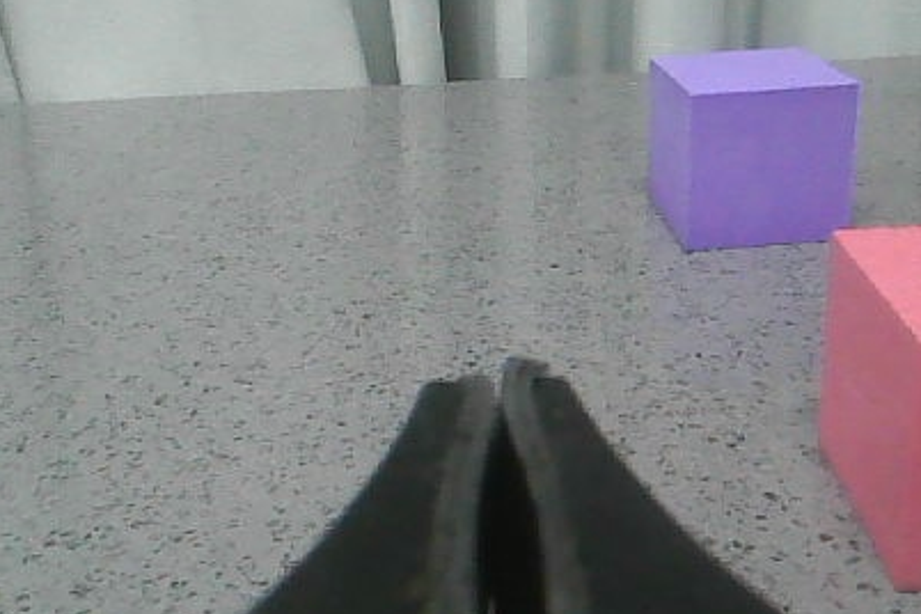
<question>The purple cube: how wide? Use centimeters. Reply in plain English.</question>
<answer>I'd say 7.8 centimeters.</answer>
